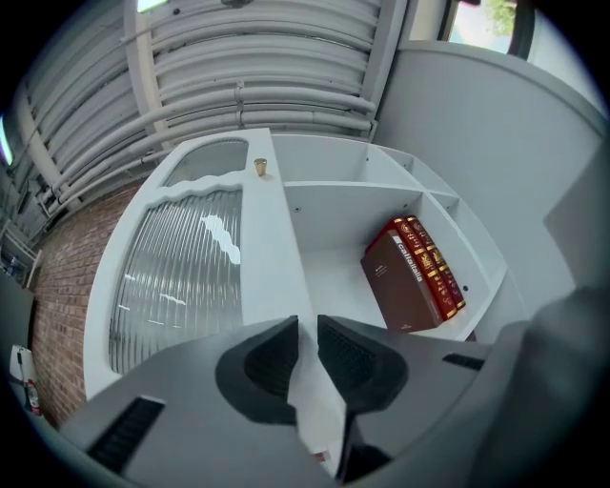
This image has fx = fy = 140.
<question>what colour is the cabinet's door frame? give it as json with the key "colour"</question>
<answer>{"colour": "white"}</answer>
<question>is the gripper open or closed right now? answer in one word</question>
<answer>open</answer>
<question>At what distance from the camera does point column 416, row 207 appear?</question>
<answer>About 14.1 inches</answer>
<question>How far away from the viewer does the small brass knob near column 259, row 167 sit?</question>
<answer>About 7.8 inches</answer>
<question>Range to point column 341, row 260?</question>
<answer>About 17.6 inches</answer>
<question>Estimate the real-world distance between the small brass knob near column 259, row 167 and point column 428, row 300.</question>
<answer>About 15.9 inches</answer>
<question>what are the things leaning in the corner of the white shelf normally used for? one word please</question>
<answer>reading</answer>
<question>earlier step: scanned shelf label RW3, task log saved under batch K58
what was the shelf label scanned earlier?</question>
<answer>it was RW3</answer>
